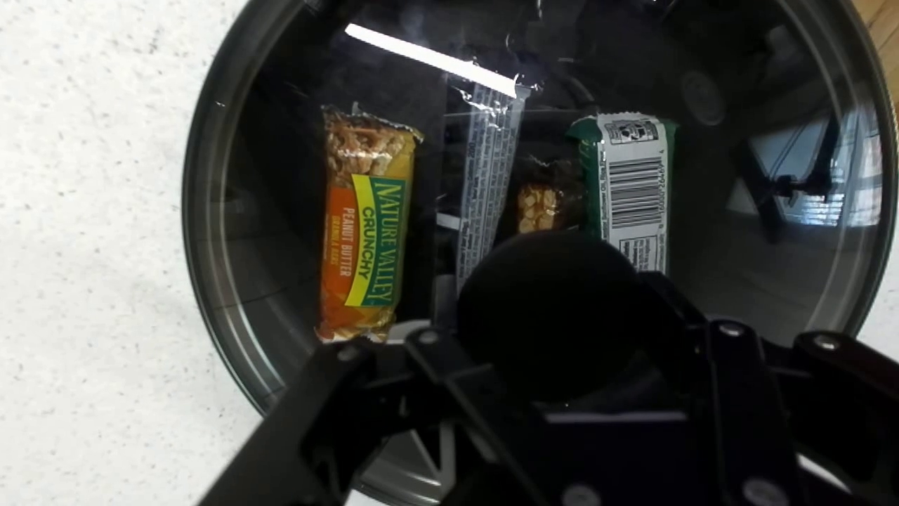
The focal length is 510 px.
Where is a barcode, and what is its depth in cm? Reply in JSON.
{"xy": [635, 185], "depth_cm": 24.4}
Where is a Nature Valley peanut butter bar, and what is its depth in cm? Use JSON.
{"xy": [369, 145], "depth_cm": 23.6}
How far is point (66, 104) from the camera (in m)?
0.251
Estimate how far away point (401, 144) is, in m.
0.237
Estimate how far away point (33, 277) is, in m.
0.282
